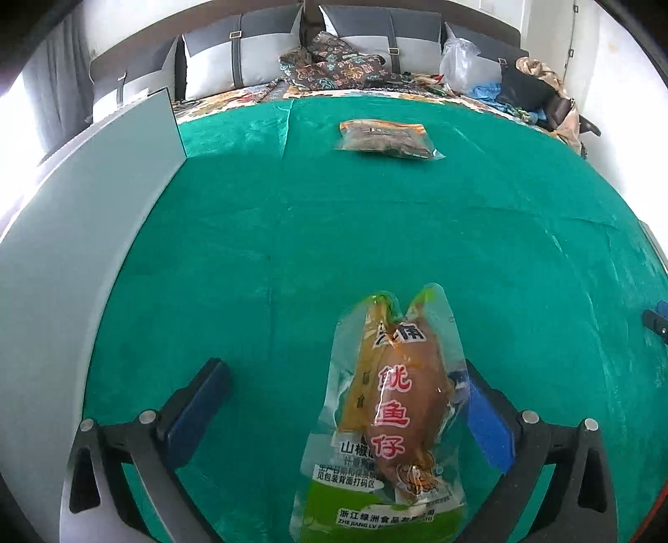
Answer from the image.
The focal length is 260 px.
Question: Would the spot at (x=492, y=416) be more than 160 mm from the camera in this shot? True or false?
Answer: false

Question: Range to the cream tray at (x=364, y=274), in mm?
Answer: no cream tray in view

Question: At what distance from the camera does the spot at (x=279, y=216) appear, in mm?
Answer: approx. 168 mm

